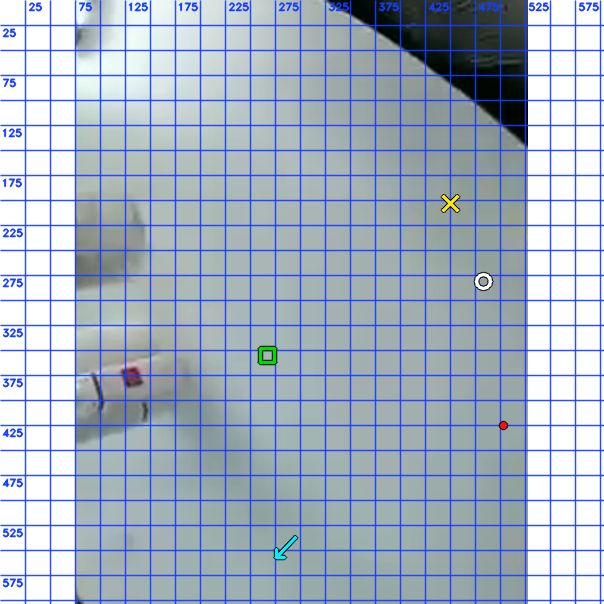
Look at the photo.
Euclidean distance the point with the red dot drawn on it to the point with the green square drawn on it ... 0.156 m
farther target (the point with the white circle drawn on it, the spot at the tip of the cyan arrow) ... the spot at the tip of the cyan arrow
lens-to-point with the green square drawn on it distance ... 0.304 m
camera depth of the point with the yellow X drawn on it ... 0.208 m
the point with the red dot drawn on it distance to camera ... 0.198 m
